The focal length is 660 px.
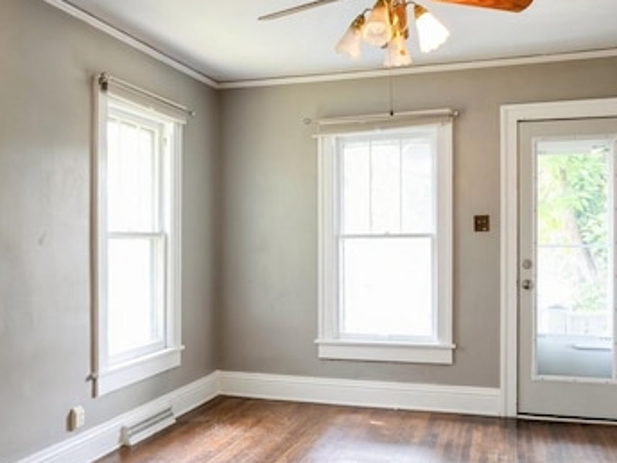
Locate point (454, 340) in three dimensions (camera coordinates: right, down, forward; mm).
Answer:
(1041, 777, 4810)

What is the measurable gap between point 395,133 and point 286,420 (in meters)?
2.21

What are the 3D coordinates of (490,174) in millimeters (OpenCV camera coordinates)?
(1278, -400, 4739)

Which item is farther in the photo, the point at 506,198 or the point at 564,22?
the point at 506,198

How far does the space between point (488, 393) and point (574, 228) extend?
1289mm

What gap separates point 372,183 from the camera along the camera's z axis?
5.05 metres

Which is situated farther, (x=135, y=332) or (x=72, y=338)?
(x=135, y=332)

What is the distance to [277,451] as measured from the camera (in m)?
3.90

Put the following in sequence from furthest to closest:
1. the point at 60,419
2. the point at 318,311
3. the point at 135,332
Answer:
the point at 318,311 → the point at 135,332 → the point at 60,419

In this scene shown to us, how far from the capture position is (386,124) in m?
4.87

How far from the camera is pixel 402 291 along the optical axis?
499 cm

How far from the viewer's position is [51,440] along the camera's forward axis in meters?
3.31

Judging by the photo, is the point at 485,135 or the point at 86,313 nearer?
the point at 86,313

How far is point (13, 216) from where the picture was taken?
3.07 metres

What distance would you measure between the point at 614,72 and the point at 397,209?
171cm

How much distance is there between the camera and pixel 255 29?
12.8 feet

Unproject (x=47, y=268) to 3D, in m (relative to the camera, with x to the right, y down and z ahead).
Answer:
(-1.34, 0.19, 3.31)

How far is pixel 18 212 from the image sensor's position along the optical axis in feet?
10.2

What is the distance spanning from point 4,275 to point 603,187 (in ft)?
12.4

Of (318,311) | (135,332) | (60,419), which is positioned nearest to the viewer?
(60,419)

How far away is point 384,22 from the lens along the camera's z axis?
8.51 feet

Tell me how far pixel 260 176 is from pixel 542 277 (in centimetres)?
220

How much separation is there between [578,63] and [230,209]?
8.98 feet
